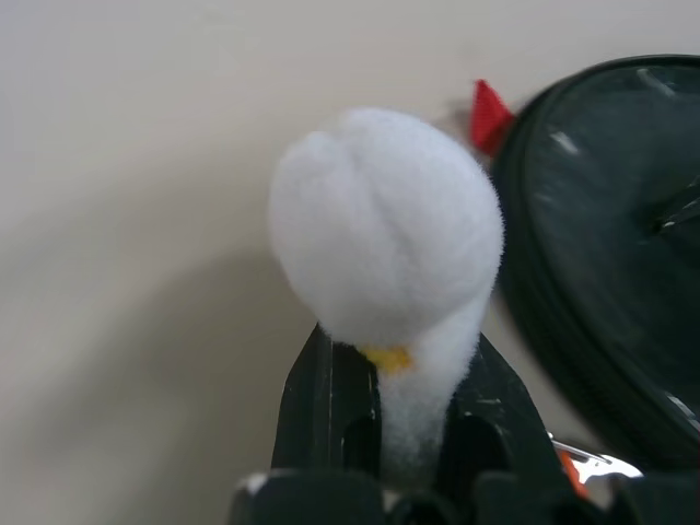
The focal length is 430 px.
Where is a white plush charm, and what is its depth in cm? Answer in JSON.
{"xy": [387, 224], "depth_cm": 5.6}
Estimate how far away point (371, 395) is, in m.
0.062
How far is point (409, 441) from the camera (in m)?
0.063
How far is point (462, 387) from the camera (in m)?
0.062
